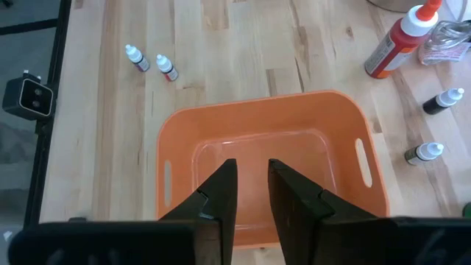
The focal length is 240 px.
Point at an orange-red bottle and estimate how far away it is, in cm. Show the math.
Pixel: (406, 36)
Opposite edges: (393, 26), (416, 48)
Size in pixels = √((416 − 393)² + (48 − 26)²) = 32 px
Actual size ≈ 3.4 cm
Distance from the camera = focal length × actual size ÷ size in pixels = 240 × 3.4 ÷ 32 = 25.5 cm
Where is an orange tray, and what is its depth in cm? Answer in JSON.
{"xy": [302, 129], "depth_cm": 30.1}
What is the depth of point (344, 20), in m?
0.35
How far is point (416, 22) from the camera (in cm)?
23.3
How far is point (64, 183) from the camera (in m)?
0.32
